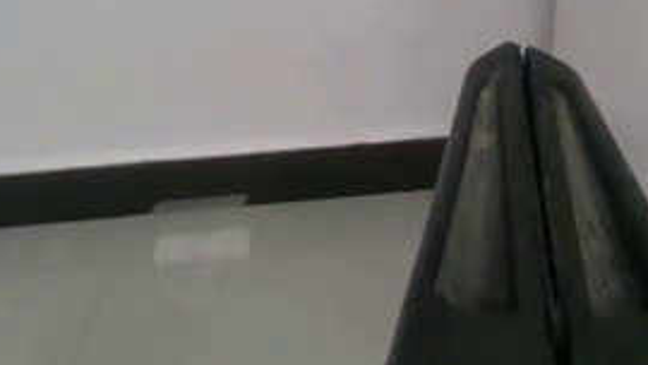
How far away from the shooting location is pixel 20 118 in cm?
59.6

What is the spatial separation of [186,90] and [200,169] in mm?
73

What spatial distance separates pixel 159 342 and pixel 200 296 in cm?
4.1

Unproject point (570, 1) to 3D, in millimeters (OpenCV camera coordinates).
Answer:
(155, -114, 472)

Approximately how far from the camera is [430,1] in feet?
1.727

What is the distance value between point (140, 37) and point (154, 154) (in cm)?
10.6

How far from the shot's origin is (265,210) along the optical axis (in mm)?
639

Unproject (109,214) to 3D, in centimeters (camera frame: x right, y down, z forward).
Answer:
(-16.3, 2.3, 65.1)

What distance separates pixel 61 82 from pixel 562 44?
1.136 feet

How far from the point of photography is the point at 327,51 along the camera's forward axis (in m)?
0.557

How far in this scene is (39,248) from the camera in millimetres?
640

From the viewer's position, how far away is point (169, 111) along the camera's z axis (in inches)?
23.40

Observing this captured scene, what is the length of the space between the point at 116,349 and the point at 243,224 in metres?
0.127

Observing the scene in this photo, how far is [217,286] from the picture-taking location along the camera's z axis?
0.594 m

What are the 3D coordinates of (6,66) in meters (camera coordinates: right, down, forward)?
(-0.210, -0.080, 0.563)

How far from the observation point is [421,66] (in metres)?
0.567

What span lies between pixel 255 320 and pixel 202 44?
0.194 metres

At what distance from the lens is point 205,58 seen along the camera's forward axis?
22.07 inches
